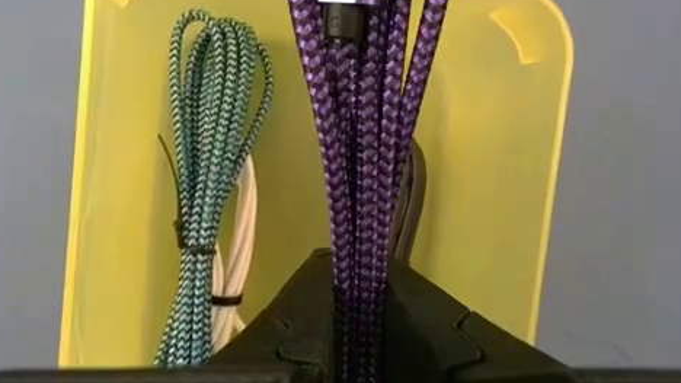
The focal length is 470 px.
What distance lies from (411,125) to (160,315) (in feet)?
0.466

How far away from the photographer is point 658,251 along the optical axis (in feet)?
0.748

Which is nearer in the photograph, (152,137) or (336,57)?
(336,57)

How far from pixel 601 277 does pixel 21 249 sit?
0.822ft

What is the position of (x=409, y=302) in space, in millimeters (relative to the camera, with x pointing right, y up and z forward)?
(11, -18, 79)

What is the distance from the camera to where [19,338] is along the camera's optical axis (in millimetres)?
179

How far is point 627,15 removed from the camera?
21.3cm

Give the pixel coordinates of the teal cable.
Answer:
[210,153]

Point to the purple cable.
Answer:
(368,125)

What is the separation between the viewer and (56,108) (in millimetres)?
174

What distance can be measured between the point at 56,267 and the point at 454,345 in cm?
17.3

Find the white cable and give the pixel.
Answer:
[237,236]

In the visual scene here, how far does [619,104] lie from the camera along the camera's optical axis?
217mm

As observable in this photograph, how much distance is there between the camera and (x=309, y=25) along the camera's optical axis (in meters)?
0.083

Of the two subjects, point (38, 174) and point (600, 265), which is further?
point (600, 265)

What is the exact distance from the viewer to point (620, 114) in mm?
217

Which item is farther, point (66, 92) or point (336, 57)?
point (66, 92)

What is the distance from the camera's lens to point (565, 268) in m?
0.220

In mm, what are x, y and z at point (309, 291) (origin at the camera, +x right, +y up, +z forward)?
(-6, -17, 81)

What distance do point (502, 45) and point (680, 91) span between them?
0.121 metres
